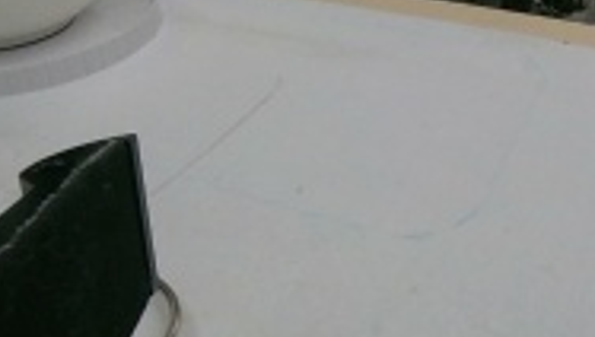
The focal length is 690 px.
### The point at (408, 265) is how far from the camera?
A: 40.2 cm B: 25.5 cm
B

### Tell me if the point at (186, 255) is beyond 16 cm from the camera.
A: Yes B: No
A

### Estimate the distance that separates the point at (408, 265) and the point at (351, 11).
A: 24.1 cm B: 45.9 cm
A

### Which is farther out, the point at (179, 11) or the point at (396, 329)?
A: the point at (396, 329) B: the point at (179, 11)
B

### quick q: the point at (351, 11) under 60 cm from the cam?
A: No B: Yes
B

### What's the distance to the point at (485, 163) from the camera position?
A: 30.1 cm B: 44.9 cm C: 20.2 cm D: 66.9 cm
A

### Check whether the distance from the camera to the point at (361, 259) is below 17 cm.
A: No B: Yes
A

